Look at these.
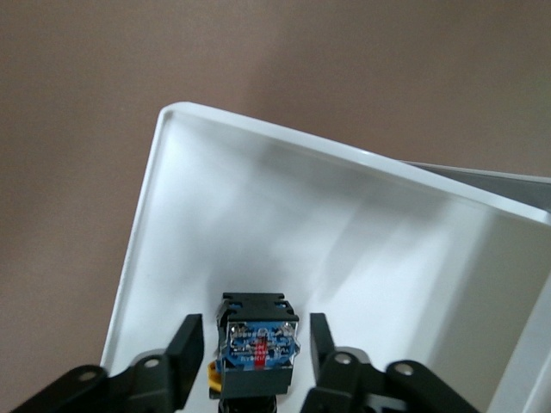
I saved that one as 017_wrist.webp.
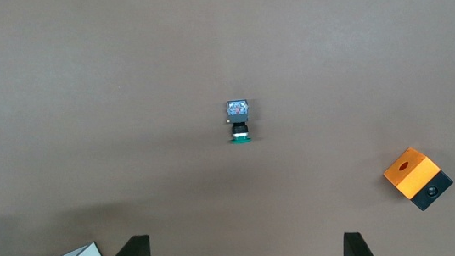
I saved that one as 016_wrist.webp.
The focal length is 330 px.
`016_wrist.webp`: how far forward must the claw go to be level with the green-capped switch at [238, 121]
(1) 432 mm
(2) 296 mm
1

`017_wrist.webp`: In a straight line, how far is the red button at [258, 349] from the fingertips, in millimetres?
9 mm

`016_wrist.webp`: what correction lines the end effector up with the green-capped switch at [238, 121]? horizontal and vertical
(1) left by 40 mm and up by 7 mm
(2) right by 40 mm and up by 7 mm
1

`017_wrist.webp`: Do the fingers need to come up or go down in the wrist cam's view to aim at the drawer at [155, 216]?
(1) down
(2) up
2

